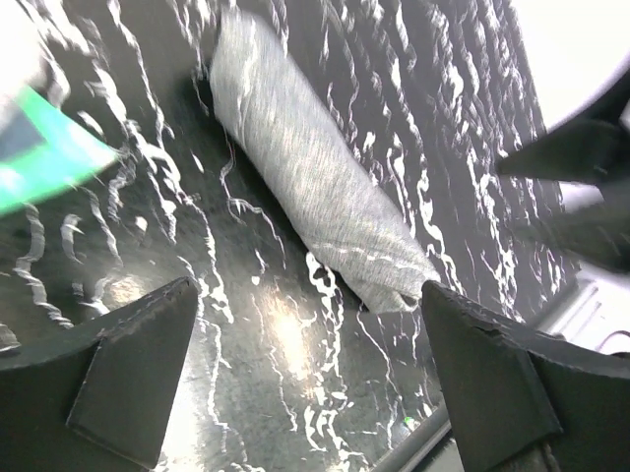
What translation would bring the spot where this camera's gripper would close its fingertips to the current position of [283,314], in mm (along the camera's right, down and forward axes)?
(-24, 40, 154)

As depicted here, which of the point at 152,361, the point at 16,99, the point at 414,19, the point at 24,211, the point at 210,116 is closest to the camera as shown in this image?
the point at 152,361

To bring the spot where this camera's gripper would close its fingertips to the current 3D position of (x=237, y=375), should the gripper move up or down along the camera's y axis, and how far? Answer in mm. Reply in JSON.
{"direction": "down", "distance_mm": 78}

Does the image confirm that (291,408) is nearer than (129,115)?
No

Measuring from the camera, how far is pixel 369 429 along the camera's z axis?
0.343 meters

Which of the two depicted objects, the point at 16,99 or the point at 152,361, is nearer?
the point at 152,361

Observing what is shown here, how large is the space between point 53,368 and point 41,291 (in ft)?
0.594

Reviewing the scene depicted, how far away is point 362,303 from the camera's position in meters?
0.356

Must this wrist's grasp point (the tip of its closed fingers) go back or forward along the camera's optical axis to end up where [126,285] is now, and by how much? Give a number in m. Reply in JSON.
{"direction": "forward", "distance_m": 0.088}

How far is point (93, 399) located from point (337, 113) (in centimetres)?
33.4

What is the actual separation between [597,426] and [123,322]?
0.100 meters

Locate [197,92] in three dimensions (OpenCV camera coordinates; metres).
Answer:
(-0.088, -0.109, 0.282)

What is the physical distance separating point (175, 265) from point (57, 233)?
7.0 centimetres

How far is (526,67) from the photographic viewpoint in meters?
0.655

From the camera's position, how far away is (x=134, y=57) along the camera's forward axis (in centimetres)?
25.7

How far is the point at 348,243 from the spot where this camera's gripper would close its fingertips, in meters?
0.146

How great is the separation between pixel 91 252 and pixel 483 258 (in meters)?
0.441

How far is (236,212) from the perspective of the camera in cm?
29.0

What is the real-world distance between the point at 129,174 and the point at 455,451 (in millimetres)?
415

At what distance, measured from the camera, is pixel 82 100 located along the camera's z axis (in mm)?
235

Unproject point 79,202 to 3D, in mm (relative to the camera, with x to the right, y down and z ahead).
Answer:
(-142, -23, 227)

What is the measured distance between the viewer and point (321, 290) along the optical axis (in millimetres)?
329

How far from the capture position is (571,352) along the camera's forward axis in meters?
0.081

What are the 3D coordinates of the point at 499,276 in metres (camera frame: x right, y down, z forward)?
(0.246, 0.050, 0.513)

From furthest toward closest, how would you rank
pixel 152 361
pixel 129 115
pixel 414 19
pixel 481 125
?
pixel 481 125, pixel 414 19, pixel 129 115, pixel 152 361

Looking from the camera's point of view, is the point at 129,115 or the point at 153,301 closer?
the point at 153,301

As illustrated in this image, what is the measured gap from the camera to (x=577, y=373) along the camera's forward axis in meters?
0.065
